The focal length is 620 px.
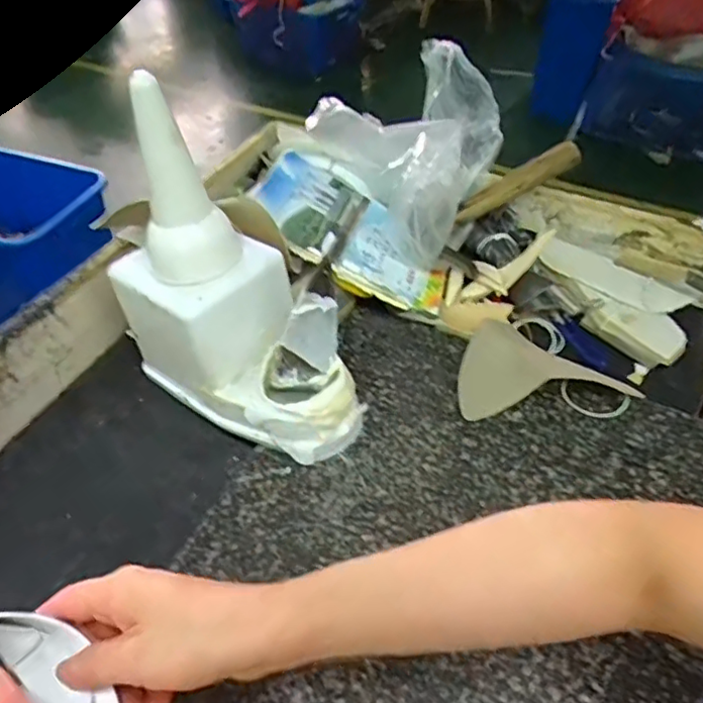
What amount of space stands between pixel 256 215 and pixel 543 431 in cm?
30.4

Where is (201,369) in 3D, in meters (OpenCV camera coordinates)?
(-0.116, 0.014, 0.485)

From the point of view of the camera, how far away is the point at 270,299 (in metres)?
0.511

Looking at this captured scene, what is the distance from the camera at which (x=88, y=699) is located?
0.325 meters

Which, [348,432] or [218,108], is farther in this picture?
[218,108]

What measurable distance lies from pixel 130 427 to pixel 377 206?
1.106 ft

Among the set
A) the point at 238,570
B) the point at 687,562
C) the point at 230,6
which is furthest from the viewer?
the point at 230,6

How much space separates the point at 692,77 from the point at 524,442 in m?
1.216

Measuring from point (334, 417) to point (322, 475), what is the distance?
0.046 metres

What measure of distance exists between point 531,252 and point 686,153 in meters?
1.353

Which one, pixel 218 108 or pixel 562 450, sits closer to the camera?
pixel 562 450

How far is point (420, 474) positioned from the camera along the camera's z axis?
492 millimetres

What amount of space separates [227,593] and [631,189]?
7.113 ft

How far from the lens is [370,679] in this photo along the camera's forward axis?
1.276 feet

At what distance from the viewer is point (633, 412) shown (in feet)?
1.725

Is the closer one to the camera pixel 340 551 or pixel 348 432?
pixel 340 551

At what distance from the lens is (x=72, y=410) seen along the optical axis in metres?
0.553

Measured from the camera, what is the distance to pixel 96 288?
0.557 m

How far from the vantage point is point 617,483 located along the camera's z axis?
1.590 feet

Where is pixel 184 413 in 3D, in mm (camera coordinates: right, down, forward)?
(-147, 55, 548)

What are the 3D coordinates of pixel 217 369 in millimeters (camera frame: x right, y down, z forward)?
(-105, 14, 490)

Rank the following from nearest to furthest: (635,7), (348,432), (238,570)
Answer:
(238,570), (348,432), (635,7)

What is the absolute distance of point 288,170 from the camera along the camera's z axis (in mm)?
644
